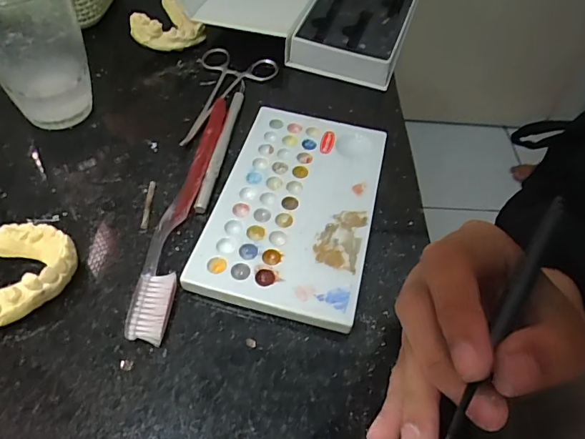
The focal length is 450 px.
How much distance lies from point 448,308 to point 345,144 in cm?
18.3

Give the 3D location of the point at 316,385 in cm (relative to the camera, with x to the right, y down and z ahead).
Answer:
(1.2, 8.1, 22.0)

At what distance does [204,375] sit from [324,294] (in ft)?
0.24

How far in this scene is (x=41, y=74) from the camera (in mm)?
280

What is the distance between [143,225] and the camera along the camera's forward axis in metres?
0.27

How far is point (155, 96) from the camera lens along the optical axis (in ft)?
1.15

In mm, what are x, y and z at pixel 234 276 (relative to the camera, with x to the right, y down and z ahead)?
(-31, 31, 242)

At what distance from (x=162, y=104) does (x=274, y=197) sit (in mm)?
133

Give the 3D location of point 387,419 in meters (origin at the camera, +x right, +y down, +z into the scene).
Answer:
(0.034, 0.072, 0.161)

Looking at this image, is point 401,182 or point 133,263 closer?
point 133,263

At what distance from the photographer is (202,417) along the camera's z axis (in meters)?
0.21

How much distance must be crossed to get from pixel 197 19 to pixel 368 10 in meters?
0.15

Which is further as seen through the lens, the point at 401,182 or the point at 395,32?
the point at 395,32

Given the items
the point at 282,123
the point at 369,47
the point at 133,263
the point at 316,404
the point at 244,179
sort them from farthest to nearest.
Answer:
1. the point at 369,47
2. the point at 282,123
3. the point at 244,179
4. the point at 133,263
5. the point at 316,404

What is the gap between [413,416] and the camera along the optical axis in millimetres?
149

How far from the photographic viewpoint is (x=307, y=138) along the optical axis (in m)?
0.31

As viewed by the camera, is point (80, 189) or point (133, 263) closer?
point (133, 263)

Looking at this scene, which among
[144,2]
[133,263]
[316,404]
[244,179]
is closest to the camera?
[316,404]

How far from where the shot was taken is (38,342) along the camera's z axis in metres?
0.22

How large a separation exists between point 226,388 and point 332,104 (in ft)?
0.75

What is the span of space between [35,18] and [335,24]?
23.1 centimetres

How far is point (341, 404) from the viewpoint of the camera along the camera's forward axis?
8.42 inches

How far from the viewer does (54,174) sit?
0.946 ft
